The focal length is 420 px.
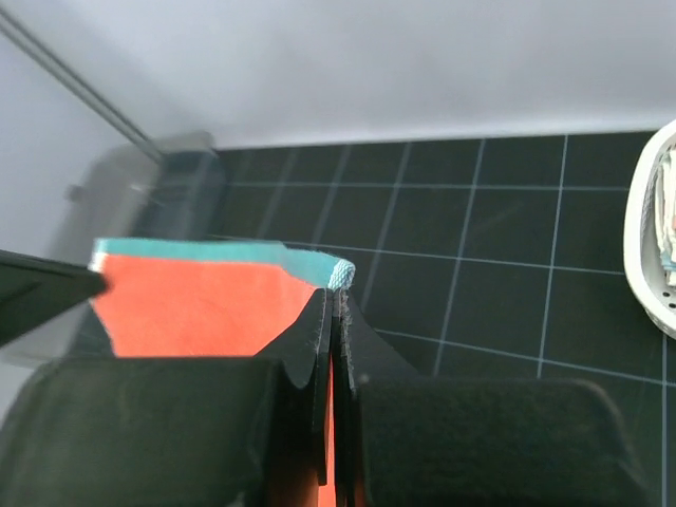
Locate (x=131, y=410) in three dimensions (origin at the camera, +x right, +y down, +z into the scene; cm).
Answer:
(-1.6, 1.2, 3.2)

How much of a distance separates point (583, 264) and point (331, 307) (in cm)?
42.2

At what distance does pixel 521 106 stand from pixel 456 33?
0.135m

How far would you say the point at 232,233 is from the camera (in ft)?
2.267

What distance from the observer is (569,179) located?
0.501 m

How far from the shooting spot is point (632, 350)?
0.397 metres

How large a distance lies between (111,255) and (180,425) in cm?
28.3

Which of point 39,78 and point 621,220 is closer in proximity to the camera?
point 621,220

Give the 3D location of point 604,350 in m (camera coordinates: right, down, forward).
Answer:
(0.263, 0.096, 0.406)

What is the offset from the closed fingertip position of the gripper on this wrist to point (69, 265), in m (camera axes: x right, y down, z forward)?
(-0.170, -0.010, 0.112)

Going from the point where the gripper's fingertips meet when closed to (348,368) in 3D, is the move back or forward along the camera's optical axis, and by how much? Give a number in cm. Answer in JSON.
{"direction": "back", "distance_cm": 6.7}

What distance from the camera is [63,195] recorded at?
0.774 m

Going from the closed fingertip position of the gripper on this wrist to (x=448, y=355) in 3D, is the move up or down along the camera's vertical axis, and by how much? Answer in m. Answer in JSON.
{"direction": "down", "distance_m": 0.097}

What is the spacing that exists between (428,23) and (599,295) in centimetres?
35.9

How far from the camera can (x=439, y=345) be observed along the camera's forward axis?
1.554ft

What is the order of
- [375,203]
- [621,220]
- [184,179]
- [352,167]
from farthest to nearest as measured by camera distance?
[184,179]
[352,167]
[375,203]
[621,220]

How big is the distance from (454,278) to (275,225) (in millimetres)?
299

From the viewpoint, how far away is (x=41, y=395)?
1.30 inches

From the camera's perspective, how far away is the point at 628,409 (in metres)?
0.378

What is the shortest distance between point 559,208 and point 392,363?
484 mm

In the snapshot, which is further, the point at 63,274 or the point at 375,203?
the point at 375,203

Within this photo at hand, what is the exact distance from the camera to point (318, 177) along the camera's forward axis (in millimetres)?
673

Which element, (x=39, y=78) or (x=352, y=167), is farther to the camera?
(x=39, y=78)

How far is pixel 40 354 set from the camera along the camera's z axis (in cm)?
69.3

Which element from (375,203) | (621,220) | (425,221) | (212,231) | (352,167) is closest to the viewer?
(621,220)

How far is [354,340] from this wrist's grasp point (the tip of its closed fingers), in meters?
0.052

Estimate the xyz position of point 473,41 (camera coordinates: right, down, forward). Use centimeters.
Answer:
(15.8, -24.9, 48.3)
